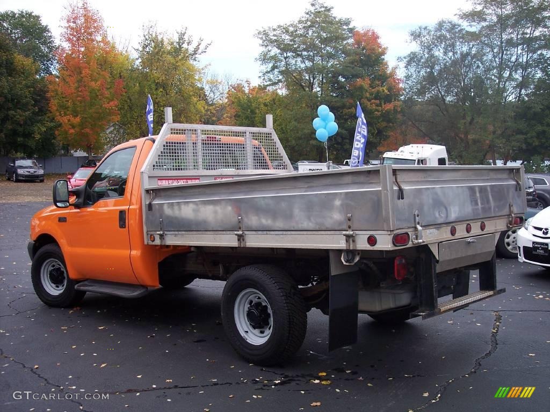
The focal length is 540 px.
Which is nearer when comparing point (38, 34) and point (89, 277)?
point (89, 277)

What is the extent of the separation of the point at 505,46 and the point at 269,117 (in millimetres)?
36565

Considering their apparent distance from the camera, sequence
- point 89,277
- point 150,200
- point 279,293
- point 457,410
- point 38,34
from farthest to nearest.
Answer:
point 38,34 → point 89,277 → point 150,200 → point 279,293 → point 457,410

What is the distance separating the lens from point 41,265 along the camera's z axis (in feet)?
24.5

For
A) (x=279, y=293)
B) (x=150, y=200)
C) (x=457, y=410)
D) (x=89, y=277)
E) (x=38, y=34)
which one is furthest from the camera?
(x=38, y=34)

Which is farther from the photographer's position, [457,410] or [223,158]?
[223,158]

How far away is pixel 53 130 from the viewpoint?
4444 centimetres

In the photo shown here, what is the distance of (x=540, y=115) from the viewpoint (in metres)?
38.4

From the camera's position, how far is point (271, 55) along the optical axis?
40531 millimetres

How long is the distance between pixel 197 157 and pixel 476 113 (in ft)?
120

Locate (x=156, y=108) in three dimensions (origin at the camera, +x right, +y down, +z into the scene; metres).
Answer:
(-7.47, -6.18, 34.19)

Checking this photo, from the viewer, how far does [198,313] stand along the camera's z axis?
7.05 m

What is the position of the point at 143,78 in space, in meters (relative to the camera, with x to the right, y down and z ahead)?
(-8.36, -8.13, 34.53)

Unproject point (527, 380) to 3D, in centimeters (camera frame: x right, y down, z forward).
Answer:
(209, 145, 449)

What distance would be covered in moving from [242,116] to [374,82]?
11.1m

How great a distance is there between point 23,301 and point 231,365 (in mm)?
4201

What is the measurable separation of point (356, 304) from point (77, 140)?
35.1 metres

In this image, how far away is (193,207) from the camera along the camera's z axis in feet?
17.3

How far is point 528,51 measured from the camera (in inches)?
1522

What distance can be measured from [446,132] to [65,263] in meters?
39.0

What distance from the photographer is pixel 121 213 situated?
20.1 feet

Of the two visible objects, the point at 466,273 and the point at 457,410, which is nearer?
the point at 457,410

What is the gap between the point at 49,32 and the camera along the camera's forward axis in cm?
6825
